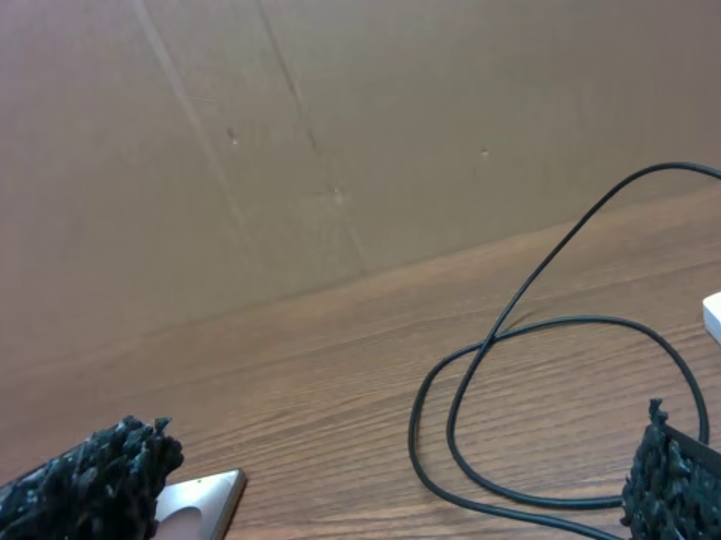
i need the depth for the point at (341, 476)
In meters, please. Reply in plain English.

From where the picture was taken, the point at (341, 476) is about 0.361 m away.

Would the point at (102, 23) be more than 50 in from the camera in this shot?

No.

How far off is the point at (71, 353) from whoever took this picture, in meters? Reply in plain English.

The distance between the lens and the point at (71, 353) is 0.848 m.

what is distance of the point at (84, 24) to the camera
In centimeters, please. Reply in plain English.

Relative to the camera, the point at (84, 24) sits at a depth of 60.2 cm.

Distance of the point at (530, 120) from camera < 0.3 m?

No.

